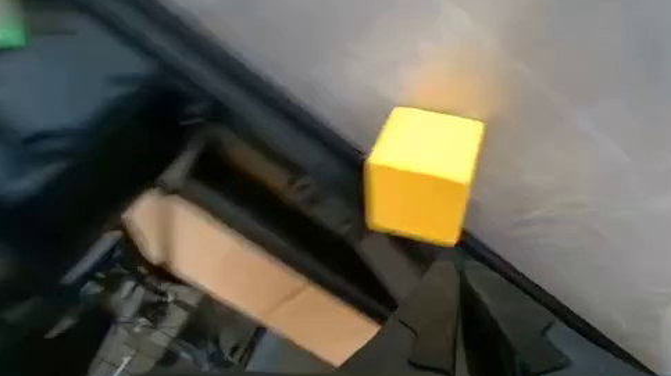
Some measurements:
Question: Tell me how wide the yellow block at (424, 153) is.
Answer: Best guess: 1.2 in.

